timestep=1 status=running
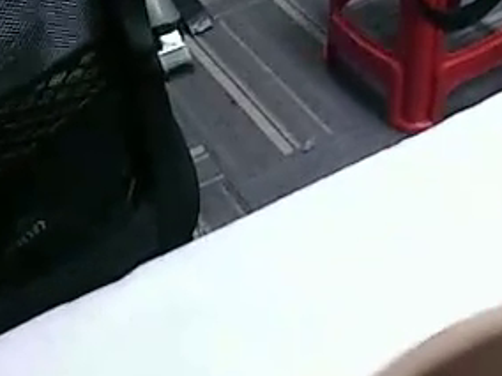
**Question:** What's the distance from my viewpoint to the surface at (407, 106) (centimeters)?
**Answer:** Maybe 150 cm.

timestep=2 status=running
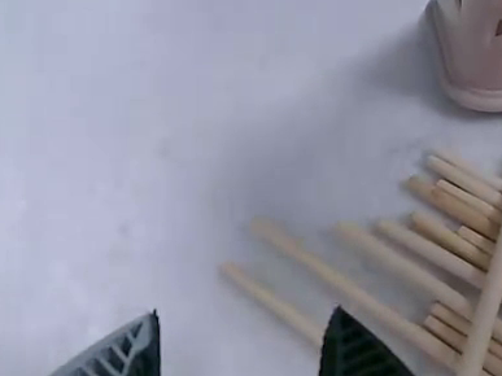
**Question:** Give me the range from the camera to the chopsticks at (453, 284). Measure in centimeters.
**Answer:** It's roughly 20 cm from the lens.

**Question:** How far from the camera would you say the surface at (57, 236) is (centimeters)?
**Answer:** The camera is 23 cm from the surface at (57, 236).

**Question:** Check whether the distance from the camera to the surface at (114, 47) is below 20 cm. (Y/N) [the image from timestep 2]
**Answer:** N.

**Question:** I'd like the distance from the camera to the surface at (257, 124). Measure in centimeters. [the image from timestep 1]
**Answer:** I'd estimate 154 cm.

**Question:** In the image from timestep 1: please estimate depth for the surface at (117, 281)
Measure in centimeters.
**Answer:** The depth is 42 cm.

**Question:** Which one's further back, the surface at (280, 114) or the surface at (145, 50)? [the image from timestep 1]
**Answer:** The more distant is the surface at (280, 114).

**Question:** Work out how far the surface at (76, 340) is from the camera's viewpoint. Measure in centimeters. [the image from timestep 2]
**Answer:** It's about 20 cm away.

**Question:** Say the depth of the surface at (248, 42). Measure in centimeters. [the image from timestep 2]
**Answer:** About 27 cm from the camera.

